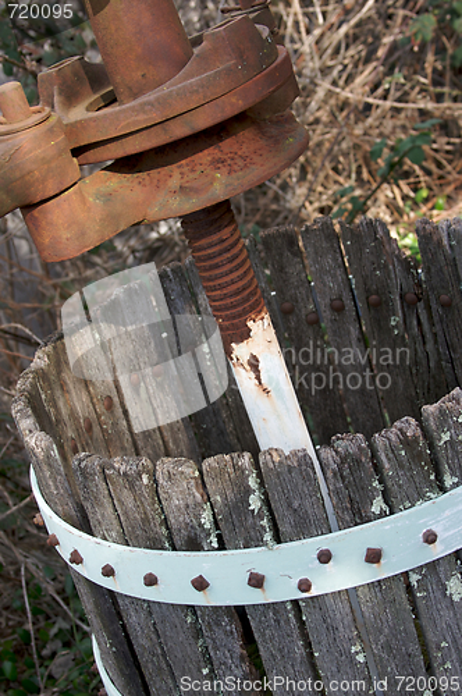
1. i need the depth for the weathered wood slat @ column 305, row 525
103.2 cm from the camera.
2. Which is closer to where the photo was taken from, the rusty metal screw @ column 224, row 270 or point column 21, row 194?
Should be point column 21, row 194.
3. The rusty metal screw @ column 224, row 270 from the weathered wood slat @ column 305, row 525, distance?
That's roughly 30.5 cm.
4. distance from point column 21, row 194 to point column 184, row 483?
Straight line: 34.6 cm.
